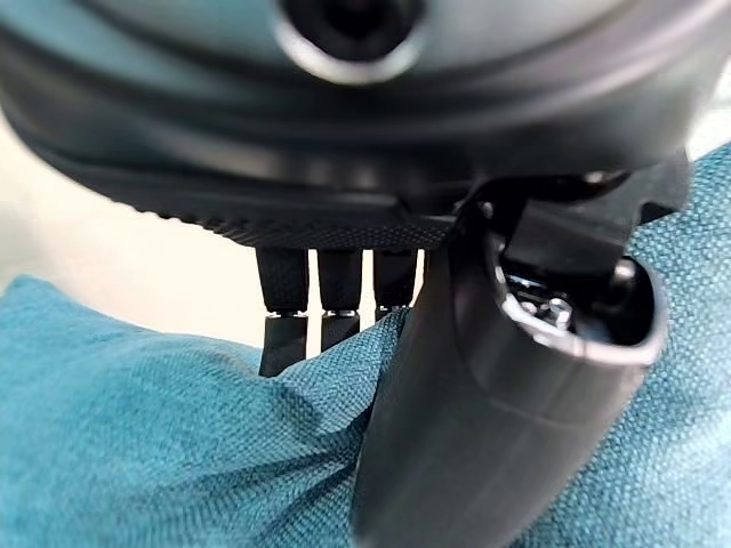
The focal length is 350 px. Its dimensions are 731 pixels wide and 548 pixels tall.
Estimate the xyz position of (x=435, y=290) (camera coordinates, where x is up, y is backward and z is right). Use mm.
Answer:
(-1, -75, 12)

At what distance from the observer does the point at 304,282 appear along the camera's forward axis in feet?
0.423

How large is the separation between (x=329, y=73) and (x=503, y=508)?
8.8cm

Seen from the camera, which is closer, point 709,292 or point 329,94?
point 329,94

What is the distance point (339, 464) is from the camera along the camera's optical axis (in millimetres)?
91

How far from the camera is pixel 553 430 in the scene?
6.5cm

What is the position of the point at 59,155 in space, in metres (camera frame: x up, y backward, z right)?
(0.020, -0.052, -0.049)

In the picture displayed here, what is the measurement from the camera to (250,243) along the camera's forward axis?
83 millimetres

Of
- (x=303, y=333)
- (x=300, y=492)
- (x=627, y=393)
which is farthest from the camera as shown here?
(x=303, y=333)

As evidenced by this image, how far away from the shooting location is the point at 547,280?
0.219 ft

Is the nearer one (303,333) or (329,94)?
(329,94)

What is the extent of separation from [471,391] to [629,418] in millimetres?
44

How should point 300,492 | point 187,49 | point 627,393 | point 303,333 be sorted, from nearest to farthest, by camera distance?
1. point 187,49
2. point 627,393
3. point 300,492
4. point 303,333

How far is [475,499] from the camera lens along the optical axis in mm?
75

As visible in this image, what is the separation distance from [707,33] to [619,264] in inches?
1.39

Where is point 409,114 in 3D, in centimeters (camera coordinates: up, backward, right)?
(2.4, -4.8, 0.4)

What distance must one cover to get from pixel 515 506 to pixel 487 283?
0.050 metres

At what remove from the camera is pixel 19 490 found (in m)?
0.098

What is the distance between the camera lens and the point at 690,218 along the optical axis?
83mm

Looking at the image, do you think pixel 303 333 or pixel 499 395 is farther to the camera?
pixel 303 333

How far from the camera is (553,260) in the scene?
6.3 cm
